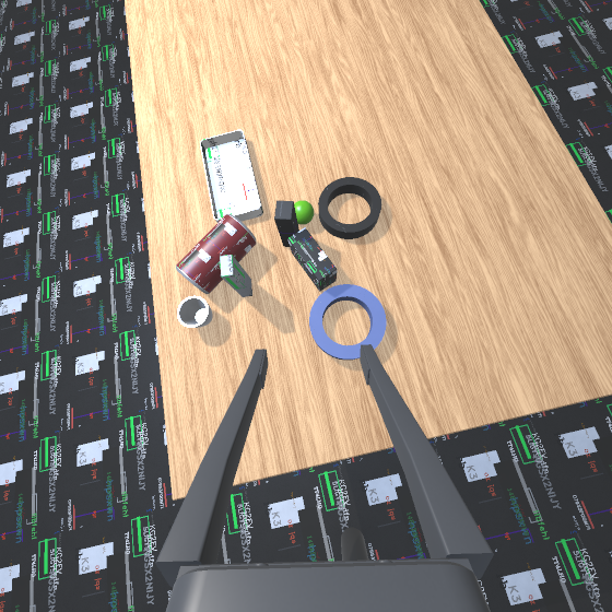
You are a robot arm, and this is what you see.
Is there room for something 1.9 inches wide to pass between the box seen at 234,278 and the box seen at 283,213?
Yes.
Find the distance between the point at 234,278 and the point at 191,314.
5.0 inches.
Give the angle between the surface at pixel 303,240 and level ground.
0 deg.
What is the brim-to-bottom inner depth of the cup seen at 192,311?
1.4 inches.
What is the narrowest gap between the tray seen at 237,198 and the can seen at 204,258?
0.5 inches.
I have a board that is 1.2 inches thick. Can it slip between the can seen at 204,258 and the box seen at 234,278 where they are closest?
No.
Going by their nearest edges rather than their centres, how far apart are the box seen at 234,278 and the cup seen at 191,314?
1.9 inches.
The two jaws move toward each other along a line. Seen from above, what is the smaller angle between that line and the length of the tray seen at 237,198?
78 deg.
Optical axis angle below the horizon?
75 deg.
